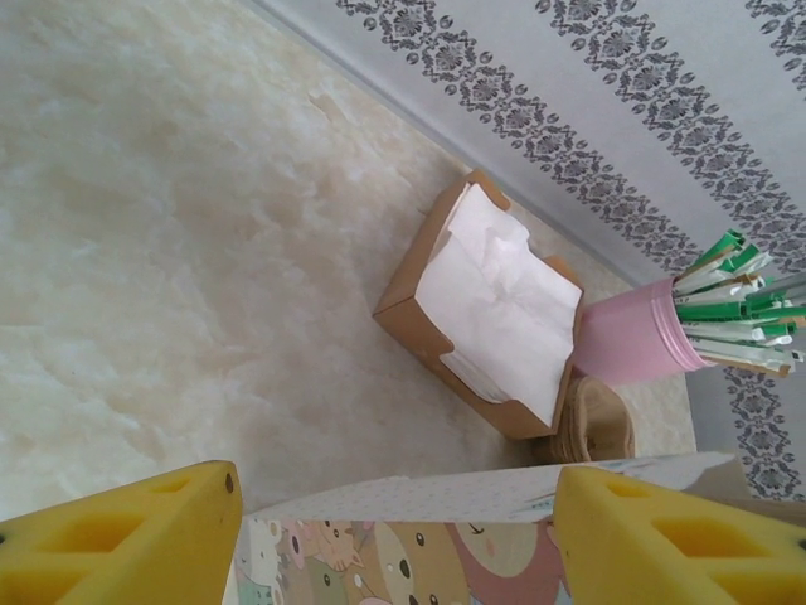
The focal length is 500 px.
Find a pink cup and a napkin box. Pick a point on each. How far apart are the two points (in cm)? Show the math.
Pink cup: at (634, 340), depth ≈ 53.5 cm
Napkin box: at (398, 314), depth ≈ 43.8 cm
Offset in the image plane ≈ 25.8 cm
Depth offset = 53.5 − 43.8 = 9.7 cm
Total distance = √(offset in the image plane² + depth offset²) = √(25.8² + 9.7²) = 27.6 cm
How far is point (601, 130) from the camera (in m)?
0.613
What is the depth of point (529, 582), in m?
0.148
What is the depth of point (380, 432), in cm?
42.3
